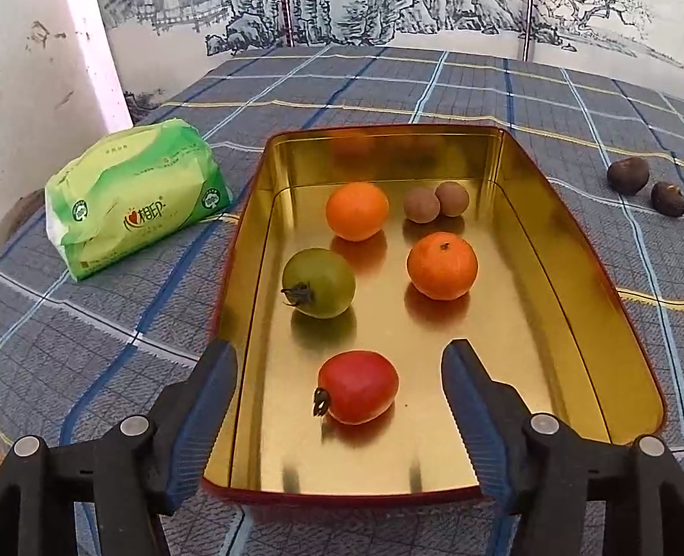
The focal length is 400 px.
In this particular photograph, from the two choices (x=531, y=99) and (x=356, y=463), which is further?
(x=531, y=99)

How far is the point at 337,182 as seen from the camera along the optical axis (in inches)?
11.76

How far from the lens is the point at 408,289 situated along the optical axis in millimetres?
225

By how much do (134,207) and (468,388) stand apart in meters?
0.23

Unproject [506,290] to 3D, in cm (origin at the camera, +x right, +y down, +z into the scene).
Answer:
(9.7, 0.9, 22.0)

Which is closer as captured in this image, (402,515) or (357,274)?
(402,515)

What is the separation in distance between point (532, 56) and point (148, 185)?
76.4 cm

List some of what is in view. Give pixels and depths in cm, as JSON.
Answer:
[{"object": "gold tray", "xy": [555, 219], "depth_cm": 20.2}, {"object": "red tomato", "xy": [357, 387], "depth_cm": 15.7}]

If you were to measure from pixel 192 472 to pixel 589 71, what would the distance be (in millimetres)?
895

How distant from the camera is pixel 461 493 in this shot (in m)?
0.11

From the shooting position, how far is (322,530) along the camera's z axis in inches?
5.47

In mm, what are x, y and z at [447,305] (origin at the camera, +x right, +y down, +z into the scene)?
(59, 16, 216)

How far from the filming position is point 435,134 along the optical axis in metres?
0.27

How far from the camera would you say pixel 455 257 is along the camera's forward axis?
20.1 centimetres

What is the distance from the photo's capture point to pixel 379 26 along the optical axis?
26.42 inches

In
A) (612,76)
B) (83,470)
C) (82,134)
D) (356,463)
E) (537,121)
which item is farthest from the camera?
(82,134)

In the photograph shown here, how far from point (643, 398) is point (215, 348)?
0.16 metres

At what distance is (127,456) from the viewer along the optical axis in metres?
0.06
